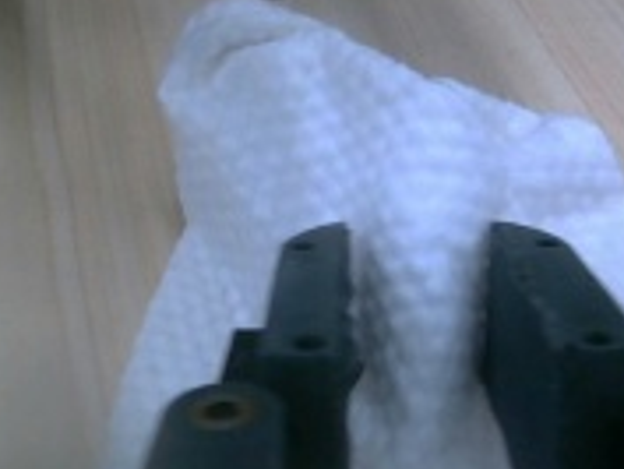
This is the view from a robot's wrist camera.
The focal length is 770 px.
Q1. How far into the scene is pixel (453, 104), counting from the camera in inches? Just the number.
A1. 3.7

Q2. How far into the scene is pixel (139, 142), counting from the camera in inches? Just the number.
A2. 6.4

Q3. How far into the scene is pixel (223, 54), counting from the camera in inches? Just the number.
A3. 4.2

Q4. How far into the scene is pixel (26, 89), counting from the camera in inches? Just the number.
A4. 7.0

